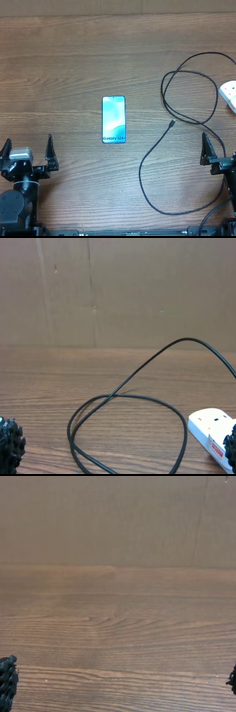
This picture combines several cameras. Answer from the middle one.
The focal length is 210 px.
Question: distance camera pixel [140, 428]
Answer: The depth is 344 millimetres.

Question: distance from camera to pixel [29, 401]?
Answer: Close to 426 millimetres.

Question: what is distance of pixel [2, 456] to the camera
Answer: Approximately 82 millimetres.

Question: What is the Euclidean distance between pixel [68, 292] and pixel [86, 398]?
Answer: 327 millimetres

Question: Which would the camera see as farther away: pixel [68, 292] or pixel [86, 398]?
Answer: Probably pixel [68, 292].

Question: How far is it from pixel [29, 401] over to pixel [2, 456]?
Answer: Straight line: 370 millimetres.

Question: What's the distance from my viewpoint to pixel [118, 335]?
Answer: Depth: 631 millimetres.

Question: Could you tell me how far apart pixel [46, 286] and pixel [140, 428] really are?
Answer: About 474 millimetres.

